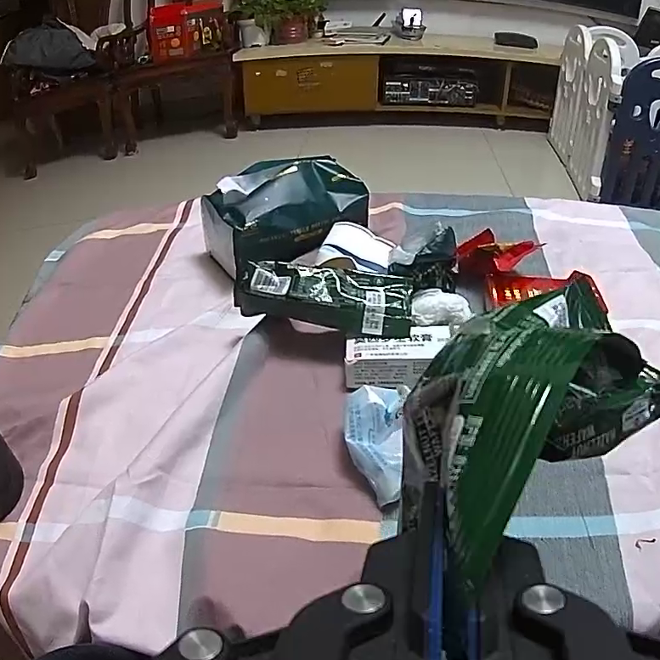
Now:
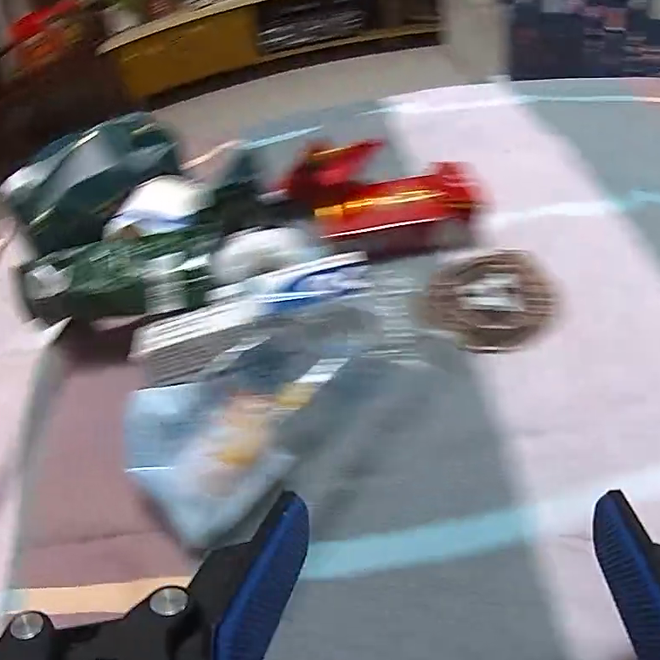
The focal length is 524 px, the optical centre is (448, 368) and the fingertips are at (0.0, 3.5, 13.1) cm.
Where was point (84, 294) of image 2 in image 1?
[304, 301]
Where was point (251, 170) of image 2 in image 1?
[442, 245]
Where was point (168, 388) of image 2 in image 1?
[385, 390]
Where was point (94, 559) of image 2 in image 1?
[291, 500]
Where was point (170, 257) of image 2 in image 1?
[379, 295]
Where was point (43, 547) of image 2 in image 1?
[239, 484]
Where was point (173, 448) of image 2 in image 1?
[385, 433]
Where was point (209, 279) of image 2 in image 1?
[405, 319]
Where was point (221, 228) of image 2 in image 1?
[414, 283]
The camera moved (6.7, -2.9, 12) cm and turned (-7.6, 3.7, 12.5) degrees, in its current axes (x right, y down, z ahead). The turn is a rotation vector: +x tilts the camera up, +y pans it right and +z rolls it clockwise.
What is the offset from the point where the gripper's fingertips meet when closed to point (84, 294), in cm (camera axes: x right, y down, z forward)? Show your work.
Same point in image 1: (304, 301)
Lens distortion: too large to triangulate
Depth by eye ~ 25.3 cm
Right of the camera ~ -21.6 cm
Down from the camera ~ -4.4 cm
Offset = (right, down, depth) - fingertips = (-21.6, -4.4, 25.3) - (0.0, 3.5, 13.1) = (-21.6, -7.9, 12.2) cm
Would closing now pinch that exact spot? no
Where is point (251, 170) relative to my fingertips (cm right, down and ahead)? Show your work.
Same point in image 1: (442, 245)
Lens distortion: too large to triangulate
Depth by eye ~ 29.1 cm
Right of the camera ~ -12.2 cm
Down from the camera ~ -12.2 cm
Offset = (right, down, depth) - fingertips = (-12.2, -12.2, 29.1) - (0.0, 3.5, 13.1) = (-12.2, -15.7, 16.0) cm
Would closing now pinch that exact spot? no
